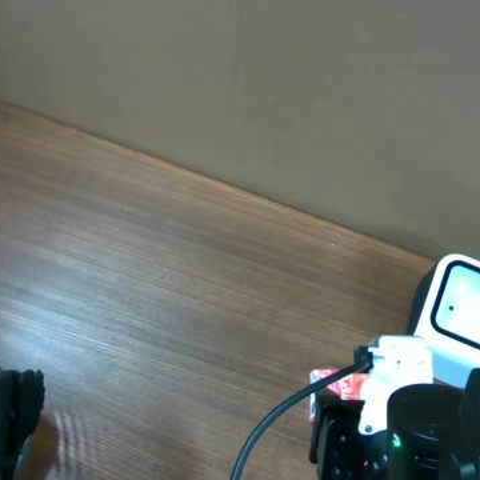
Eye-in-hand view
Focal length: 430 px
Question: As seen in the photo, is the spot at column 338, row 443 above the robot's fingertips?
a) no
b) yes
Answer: a) no

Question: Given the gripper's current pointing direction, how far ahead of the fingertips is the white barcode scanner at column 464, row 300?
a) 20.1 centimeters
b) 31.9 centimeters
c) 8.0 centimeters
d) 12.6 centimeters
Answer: b) 31.9 centimeters

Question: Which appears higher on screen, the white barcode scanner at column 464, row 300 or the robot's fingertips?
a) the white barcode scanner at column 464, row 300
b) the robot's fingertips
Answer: a) the white barcode scanner at column 464, row 300

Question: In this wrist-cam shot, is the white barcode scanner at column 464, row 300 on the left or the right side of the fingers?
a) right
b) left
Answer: a) right

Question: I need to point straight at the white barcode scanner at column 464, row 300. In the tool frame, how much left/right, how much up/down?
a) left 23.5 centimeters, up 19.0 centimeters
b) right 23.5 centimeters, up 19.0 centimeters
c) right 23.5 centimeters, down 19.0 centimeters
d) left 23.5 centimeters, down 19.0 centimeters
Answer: c) right 23.5 centimeters, down 19.0 centimeters

